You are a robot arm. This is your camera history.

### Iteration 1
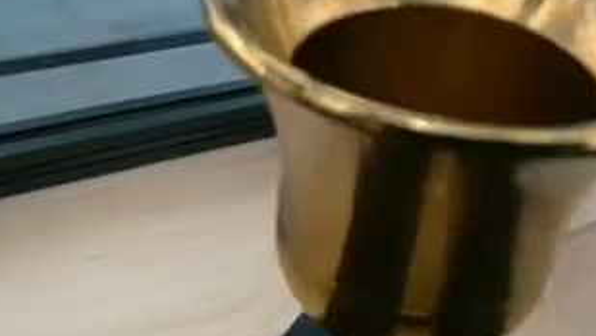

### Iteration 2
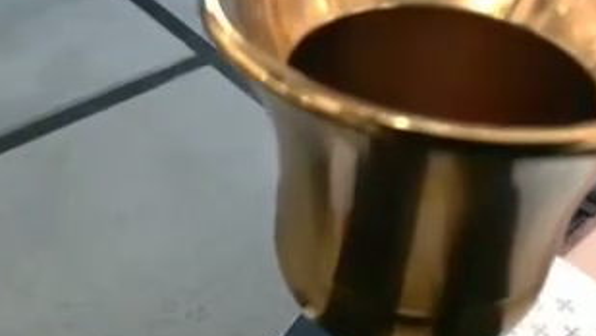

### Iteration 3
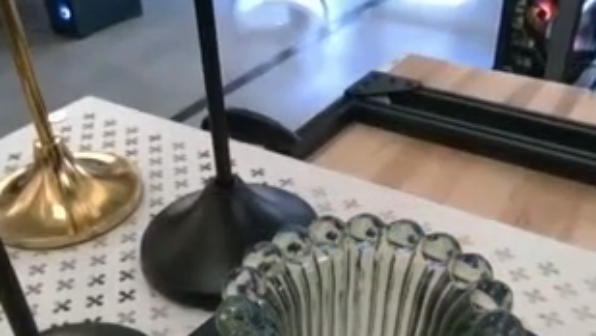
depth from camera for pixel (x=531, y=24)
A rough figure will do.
2376 millimeters.
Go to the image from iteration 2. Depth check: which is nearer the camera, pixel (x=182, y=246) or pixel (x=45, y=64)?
Pixel (x=182, y=246).
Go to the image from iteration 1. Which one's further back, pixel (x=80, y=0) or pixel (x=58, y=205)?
Pixel (x=80, y=0).
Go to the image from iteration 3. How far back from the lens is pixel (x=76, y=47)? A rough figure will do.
3311 millimeters.
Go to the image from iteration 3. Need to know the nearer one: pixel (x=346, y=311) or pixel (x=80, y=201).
Pixel (x=346, y=311).
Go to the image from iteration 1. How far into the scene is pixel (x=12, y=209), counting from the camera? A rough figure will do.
230 millimeters.
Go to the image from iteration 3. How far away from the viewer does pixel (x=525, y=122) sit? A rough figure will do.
630 millimeters.
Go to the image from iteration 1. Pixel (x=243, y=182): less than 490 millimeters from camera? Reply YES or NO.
YES.
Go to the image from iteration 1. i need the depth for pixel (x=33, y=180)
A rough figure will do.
236 millimeters.
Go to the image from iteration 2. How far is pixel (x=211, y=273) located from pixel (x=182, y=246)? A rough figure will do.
107 millimeters.
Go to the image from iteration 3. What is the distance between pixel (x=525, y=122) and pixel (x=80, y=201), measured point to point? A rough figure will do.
490 millimeters.
